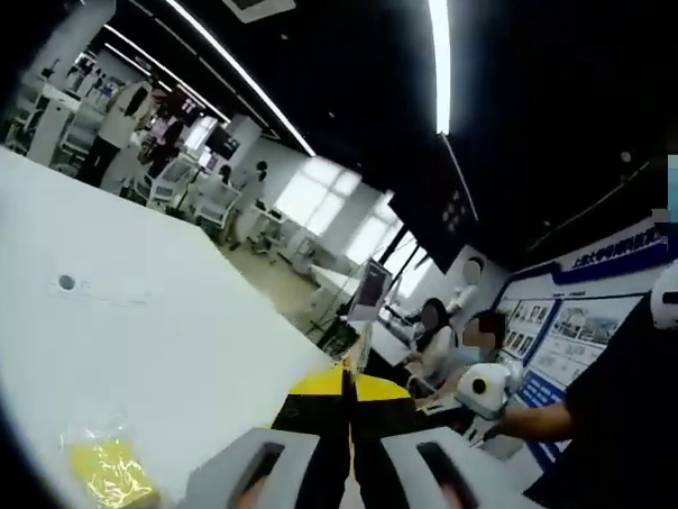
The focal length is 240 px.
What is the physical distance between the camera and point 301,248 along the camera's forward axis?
203.17 inches

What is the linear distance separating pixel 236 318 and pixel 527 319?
3034mm

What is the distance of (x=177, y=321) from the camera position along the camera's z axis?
1.342 feet

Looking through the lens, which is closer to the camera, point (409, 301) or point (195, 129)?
point (409, 301)

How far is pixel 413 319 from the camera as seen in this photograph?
64.53 inches

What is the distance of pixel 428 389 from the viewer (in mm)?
1308

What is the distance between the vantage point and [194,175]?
3.044 metres

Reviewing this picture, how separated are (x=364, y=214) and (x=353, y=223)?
31.8 cm

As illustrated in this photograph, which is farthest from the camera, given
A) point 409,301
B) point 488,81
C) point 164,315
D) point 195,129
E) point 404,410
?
point 195,129

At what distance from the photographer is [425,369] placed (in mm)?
1475

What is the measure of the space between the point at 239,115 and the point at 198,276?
6.681 meters

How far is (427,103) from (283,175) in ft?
13.839

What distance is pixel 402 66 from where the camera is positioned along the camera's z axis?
6.290ft

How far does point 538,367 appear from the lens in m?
1.352

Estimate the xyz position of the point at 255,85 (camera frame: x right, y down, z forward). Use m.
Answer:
(-1.502, -2.967, 3.234)

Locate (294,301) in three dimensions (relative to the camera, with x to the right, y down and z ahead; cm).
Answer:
(-66.4, 69.9, 346.4)

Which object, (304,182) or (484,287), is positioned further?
(304,182)

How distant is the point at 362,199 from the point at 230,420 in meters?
5.208

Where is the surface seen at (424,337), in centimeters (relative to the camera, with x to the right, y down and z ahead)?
(67.1, 65.1, 170.2)

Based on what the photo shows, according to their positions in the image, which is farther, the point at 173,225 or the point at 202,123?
the point at 202,123

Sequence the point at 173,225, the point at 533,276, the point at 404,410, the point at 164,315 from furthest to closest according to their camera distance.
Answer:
the point at 533,276 → the point at 173,225 → the point at 164,315 → the point at 404,410

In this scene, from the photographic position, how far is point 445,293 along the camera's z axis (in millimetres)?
4124

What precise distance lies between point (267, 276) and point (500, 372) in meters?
3.753
